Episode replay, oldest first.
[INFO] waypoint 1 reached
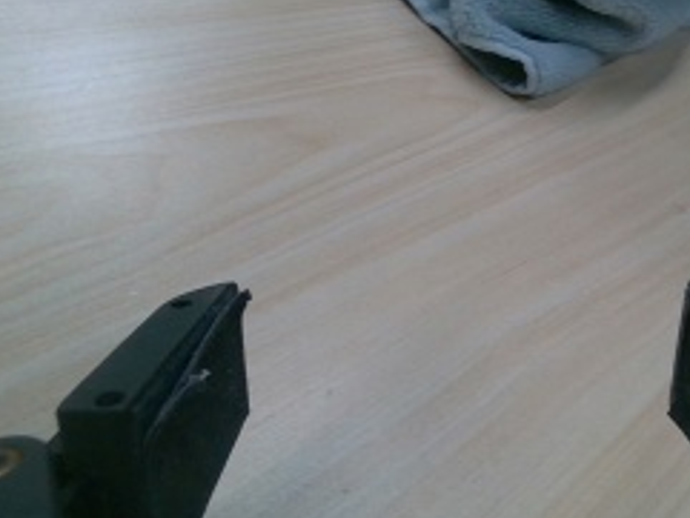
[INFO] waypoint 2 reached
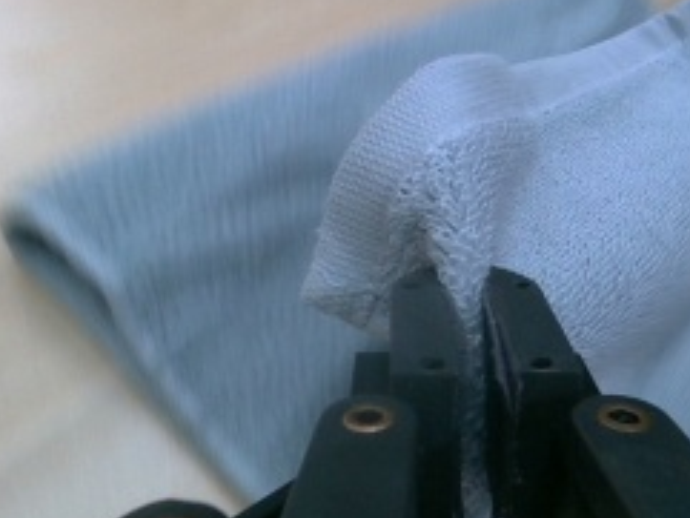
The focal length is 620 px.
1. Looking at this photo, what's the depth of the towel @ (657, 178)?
166 millimetres.
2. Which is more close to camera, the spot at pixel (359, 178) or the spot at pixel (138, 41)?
The spot at pixel (359, 178).
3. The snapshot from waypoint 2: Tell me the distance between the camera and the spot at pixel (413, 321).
91 millimetres.
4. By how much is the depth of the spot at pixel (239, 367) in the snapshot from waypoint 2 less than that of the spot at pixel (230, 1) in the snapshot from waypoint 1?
115 millimetres.
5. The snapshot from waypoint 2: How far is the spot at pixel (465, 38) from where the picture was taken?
271 millimetres.
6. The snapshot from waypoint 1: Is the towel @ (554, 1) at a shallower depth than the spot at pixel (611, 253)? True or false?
False.
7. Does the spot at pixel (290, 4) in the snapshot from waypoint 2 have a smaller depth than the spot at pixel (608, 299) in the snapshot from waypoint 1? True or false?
False.
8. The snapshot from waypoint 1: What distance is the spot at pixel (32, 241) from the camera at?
173 millimetres.
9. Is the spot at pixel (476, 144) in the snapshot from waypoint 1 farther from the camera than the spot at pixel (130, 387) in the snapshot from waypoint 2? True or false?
True.
